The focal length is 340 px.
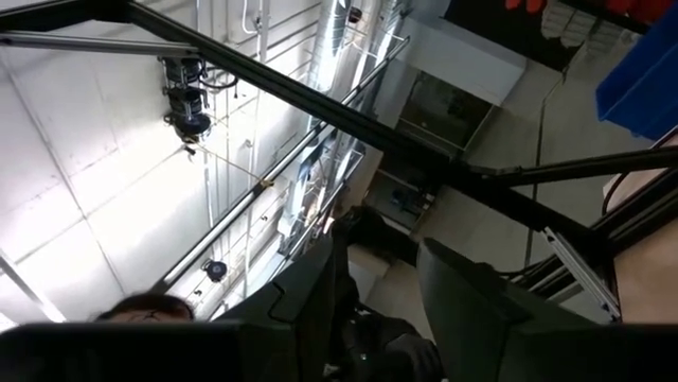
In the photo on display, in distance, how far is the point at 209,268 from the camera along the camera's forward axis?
13.525ft

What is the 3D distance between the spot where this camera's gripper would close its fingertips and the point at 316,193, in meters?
5.29

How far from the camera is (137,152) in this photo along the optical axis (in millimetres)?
2655

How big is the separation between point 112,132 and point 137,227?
0.97 m

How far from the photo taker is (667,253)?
448 millimetres

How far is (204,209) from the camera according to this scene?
3.77 meters

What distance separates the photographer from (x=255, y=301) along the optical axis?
0.07 m

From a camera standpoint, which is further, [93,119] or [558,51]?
[558,51]

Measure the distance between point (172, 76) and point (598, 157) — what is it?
2717mm

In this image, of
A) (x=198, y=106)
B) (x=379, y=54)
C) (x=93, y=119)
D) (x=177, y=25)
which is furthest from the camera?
(x=379, y=54)

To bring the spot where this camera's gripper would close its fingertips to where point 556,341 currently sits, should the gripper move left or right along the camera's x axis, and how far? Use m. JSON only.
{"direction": "right", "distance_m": 0.019}

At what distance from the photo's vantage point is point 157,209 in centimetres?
311.7

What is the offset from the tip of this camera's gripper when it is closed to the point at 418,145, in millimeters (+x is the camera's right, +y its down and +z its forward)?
(123, -99, 474)

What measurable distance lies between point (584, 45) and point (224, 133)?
301.9 cm

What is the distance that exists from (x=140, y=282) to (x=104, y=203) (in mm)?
1109

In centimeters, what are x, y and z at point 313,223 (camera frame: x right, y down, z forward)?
(-43.2, 47.4, 539.5)

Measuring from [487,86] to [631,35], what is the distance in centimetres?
333.4

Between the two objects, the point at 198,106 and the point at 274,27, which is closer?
the point at 198,106

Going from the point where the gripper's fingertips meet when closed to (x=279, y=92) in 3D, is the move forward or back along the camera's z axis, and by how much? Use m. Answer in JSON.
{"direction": "forward", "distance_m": 0.523}

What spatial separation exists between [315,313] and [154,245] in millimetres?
3716

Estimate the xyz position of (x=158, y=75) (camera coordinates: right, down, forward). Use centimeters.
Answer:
(-134.8, -86.8, 250.7)

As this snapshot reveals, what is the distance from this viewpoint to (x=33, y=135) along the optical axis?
6.404 ft

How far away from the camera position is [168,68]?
2465mm

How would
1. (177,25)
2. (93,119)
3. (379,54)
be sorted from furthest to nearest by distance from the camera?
(379,54), (93,119), (177,25)

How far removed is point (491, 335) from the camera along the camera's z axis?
0.06 meters

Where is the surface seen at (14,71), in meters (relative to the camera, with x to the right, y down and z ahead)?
(-1.680, -0.626, 1.743)

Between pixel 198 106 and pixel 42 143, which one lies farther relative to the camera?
pixel 198 106
